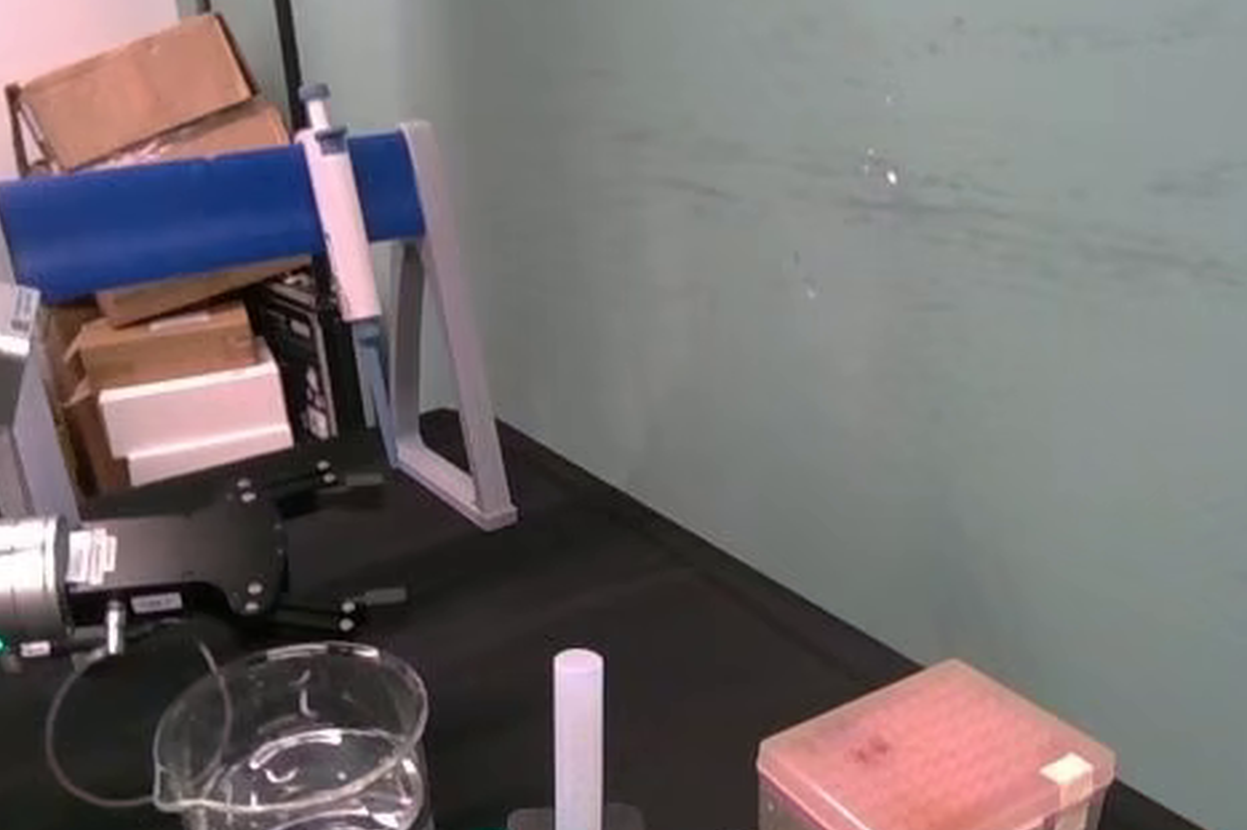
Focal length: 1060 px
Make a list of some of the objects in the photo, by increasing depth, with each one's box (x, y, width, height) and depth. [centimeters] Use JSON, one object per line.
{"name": "cardboard box", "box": [5, 13, 251, 160], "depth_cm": 171.6}
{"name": "cardboard box", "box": [67, 302, 187, 88], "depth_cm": 178.3}
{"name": "cardboard box", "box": [126, 422, 168, 64], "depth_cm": 179.6}
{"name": "cardboard box", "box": [96, 342, 192, 117], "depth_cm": 180.6}
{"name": "cardboard box", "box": [93, 99, 198, 69], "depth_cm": 180.7}
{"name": "cardboard box", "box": [96, 259, 208, 67], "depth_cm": 184.5}
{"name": "cardboard box", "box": [40, 302, 59, 101], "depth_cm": 216.0}
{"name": "cardboard box", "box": [59, 384, 72, 112], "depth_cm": 223.6}

